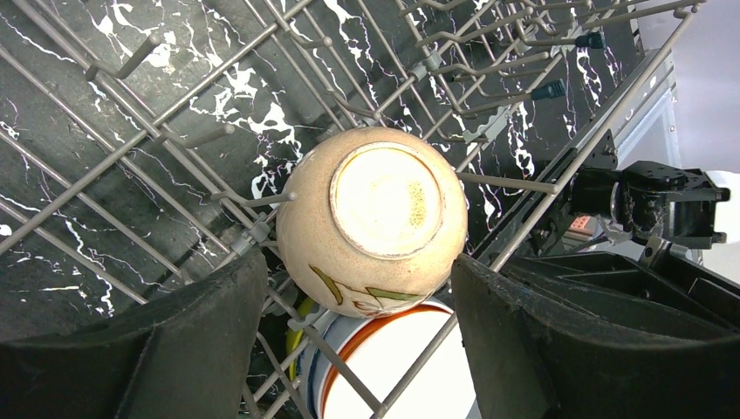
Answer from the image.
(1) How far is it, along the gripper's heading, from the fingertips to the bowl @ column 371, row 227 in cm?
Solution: Approx. 3 cm.
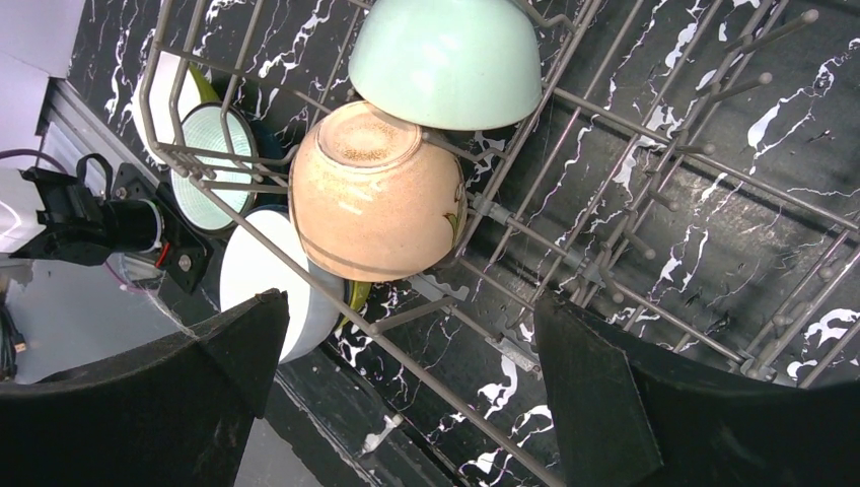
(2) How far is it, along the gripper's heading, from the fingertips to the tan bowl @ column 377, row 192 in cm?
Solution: Approx. 9 cm.
